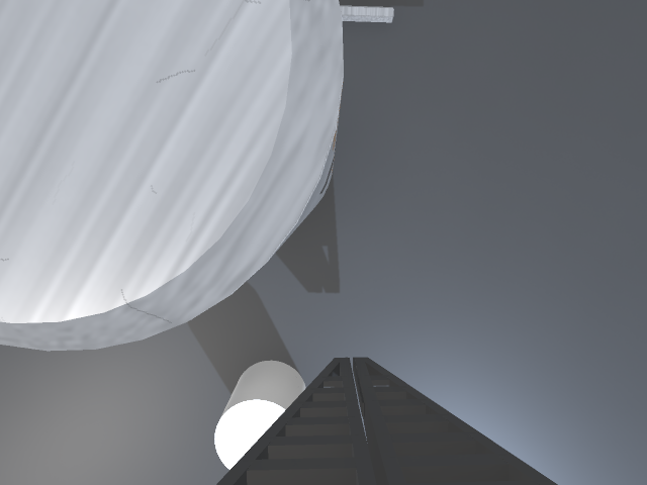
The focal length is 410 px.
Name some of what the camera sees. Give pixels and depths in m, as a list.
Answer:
- cylinder (255,407): 0.143 m
- can (155,157): 0.033 m

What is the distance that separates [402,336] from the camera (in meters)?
0.173

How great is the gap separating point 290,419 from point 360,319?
0.072 m

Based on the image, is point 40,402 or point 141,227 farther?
point 40,402

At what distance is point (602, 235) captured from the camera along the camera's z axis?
166mm

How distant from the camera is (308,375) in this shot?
0.577ft

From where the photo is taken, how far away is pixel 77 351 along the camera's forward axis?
176 mm

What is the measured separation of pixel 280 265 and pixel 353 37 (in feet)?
0.305

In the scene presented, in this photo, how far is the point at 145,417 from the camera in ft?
0.589

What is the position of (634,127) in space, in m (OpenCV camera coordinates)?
(0.121, -0.045, 0.161)

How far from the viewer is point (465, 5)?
156 millimetres

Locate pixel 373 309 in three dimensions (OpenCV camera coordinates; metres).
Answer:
(0.021, 0.028, 0.172)

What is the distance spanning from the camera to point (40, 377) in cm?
17.8

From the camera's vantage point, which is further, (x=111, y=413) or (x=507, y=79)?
(x=111, y=413)

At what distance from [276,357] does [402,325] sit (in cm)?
5.5

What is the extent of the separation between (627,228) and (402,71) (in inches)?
4.31

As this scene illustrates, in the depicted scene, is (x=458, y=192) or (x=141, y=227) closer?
(x=141, y=227)

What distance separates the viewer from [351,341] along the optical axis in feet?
0.569
